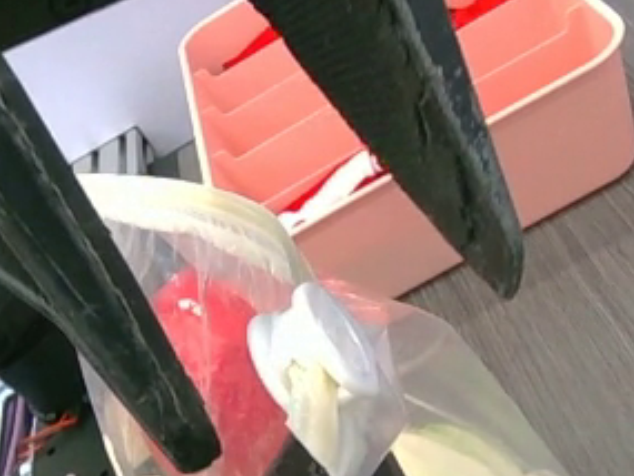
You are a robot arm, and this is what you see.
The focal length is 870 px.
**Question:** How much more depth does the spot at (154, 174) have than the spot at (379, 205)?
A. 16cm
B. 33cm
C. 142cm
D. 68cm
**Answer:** B

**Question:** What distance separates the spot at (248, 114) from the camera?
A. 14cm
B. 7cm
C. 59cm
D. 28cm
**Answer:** C

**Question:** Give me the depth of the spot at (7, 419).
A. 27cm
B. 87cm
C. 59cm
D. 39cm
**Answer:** C

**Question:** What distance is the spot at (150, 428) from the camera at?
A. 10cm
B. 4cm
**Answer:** A

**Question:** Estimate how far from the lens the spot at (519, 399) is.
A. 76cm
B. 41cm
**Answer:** B

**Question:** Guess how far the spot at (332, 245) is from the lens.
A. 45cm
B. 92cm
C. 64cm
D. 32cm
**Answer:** A

